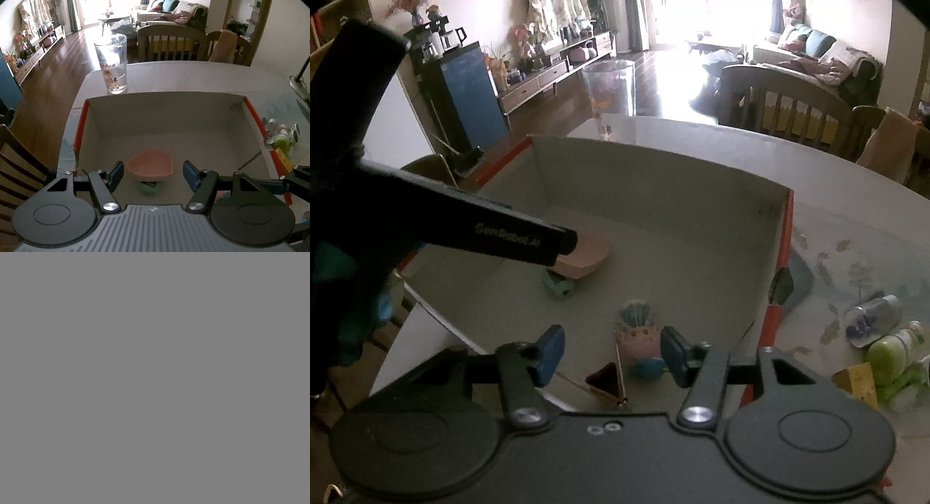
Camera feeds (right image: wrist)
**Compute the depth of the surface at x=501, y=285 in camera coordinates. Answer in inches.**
~12.2 inches

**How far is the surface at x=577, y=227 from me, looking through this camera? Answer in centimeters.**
~34.7 centimeters

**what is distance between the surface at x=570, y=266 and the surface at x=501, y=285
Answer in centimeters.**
~9.7 centimeters

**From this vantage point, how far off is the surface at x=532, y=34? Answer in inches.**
~89.1 inches

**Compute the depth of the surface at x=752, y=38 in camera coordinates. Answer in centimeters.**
~278.1 centimeters

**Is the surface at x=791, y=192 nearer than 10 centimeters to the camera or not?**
no

